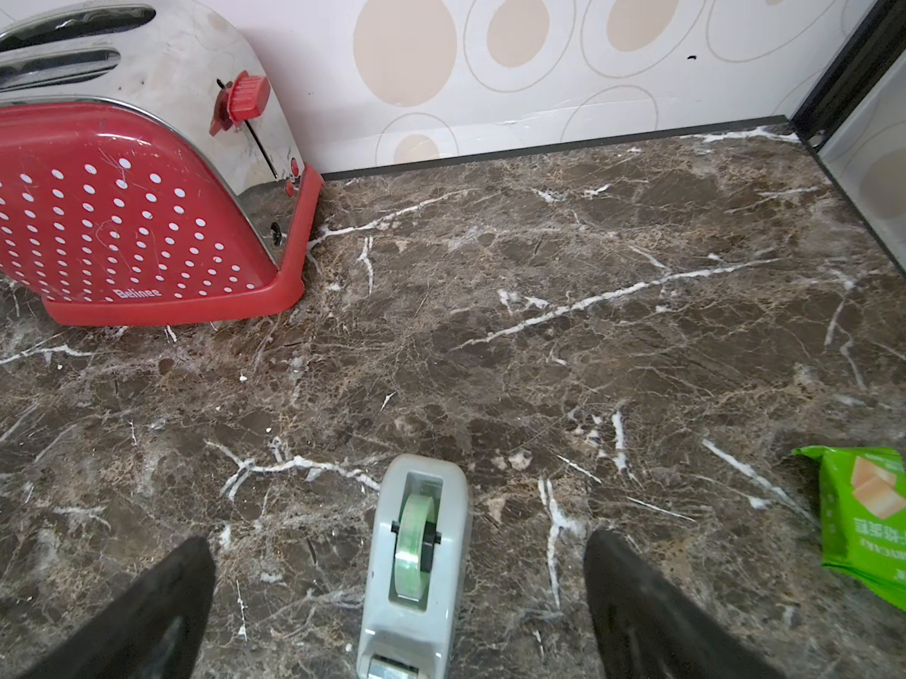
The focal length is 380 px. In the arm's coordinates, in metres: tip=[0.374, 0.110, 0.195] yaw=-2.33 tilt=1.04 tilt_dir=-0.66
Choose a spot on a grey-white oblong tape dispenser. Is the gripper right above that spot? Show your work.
Grey-white oblong tape dispenser: at (424, 517)
Where the gripper would land: (441, 577)
Error right in the image ≈ -0.007 m
Error up in the image ≈ 0.026 m
Image right, in the arm's axes = (cos(yaw), sin(yaw)) = (cos(-2.33), sin(-2.33)) = (-0.688, -0.725)
Image up, in the arm's axes = (-sin(yaw), cos(yaw)) = (0.725, -0.688)
Move = error right * image right + error up * image up = -0.007 * (-0.688, -0.725) + 0.026 * (0.725, -0.688) = (0.024, -0.013) m
Target = tip + move = (0.374, 0.110) + (0.024, -0.013) = (0.398, 0.097) m
Length of the move = sqrt(0.024^2 + (-0.013)^2) = 0.027 m
Lined up (within 0.02 m)? 0.027 >= 0.02, so no
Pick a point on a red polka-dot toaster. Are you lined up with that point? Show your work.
Red polka-dot toaster: at (99, 154)
Where the gripper would land: (441, 577)
Error right in the image ≈ -0.189 m
Error up in the image ≈ 0.204 m
Image right, in the arm's axes = (cos(yaw), sin(yaw)) = (cos(-2.33), sin(-2.33)) = (-0.688, -0.725)
Image up, in the arm's axes = (-sin(yaw), cos(yaw)) = (0.725, -0.688)
Move = error right * image right + error up * image up = -0.189 * (-0.688, -0.725) + 0.204 * (0.725, -0.688) = (0.278, -0.003) m
Target = tip + move = (0.374, 0.110) + (0.278, -0.003) = (0.652, 0.107) m
Length of the move = sqrt(0.278^2 + (-0.003)^2) = 0.278 m
Lined up (within 0.02 m)? 0.278 >= 0.02, so no
